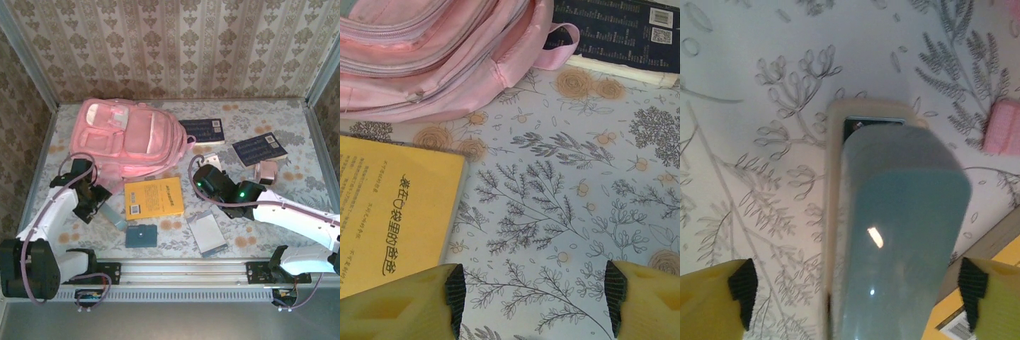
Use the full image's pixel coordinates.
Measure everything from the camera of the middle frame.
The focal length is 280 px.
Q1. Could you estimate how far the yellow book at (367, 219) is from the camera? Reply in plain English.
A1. Roughly 25.0 cm from the viewpoint.

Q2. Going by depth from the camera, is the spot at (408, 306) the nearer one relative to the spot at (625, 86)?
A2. yes

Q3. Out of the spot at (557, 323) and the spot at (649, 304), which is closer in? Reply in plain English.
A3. Looks like the spot at (649, 304).

